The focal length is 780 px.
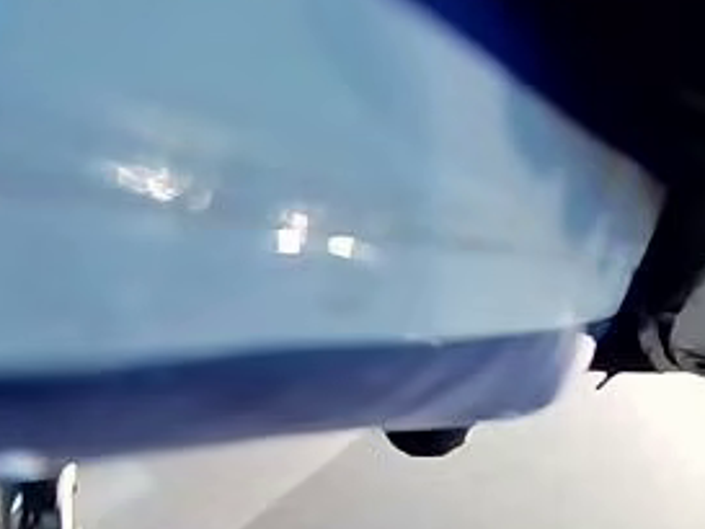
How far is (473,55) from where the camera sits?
60 mm

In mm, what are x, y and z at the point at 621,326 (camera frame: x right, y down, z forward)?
(36, 9, 109)

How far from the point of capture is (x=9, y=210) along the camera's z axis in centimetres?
4.2

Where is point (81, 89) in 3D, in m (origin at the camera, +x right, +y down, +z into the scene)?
(-0.015, -0.010, 0.043)

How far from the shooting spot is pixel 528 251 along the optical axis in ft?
0.238

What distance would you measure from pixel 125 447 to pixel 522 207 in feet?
0.130

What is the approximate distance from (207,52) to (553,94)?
33mm

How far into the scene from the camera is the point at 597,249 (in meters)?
0.079

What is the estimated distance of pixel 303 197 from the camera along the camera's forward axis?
0.054 metres

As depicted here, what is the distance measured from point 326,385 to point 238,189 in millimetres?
19

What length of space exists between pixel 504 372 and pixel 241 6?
45mm

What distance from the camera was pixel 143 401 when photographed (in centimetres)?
5.1

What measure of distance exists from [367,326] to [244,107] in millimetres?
21

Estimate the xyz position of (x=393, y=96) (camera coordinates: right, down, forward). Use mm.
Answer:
(3, -12, 56)

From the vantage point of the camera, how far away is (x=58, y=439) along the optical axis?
0.159ft

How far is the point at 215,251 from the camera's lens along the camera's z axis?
5.1cm

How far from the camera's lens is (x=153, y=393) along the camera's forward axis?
5.2 centimetres
